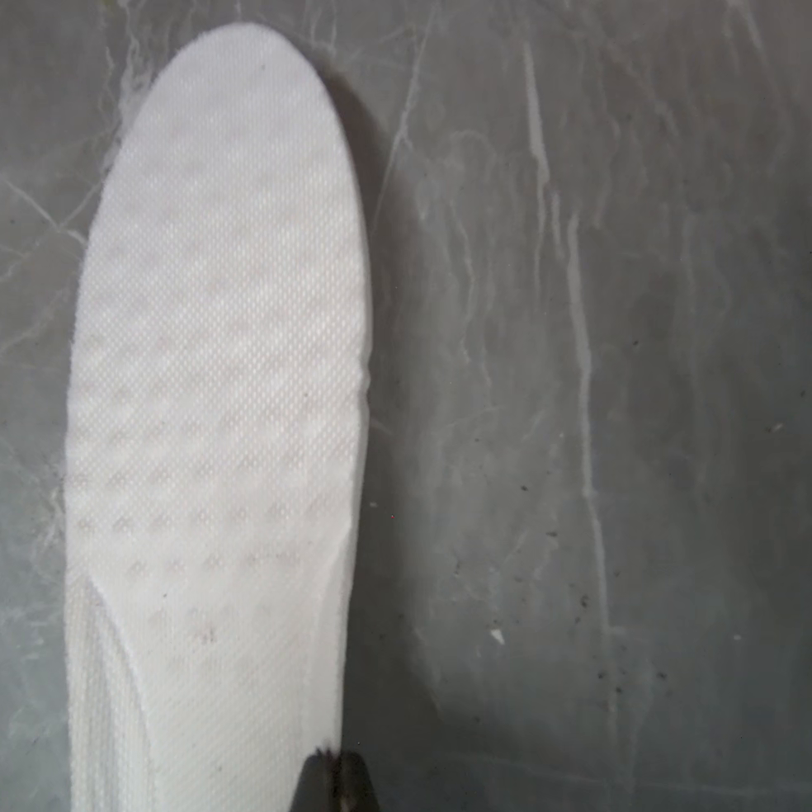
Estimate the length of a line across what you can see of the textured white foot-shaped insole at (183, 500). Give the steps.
Real size ~ 6.5 cm
Edge pixels: (65, 497), (357, 505)
Size in pixels = sqrt((357 - 65)**2 + (505 - 497)**2) = 292 px
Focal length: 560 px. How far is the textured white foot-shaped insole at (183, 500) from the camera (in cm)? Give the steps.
Distance from the camera = focal length * real size / size in pixels = 560 * 6.5 / 292 = 12.5 cm
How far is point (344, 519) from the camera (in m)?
0.115
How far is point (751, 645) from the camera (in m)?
0.112
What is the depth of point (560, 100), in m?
0.128
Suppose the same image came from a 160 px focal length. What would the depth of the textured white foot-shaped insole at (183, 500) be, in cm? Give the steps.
Distance from the camera = focal length * real size / size in pixels = 160 * 6.5 / 292 = 3.6 cm
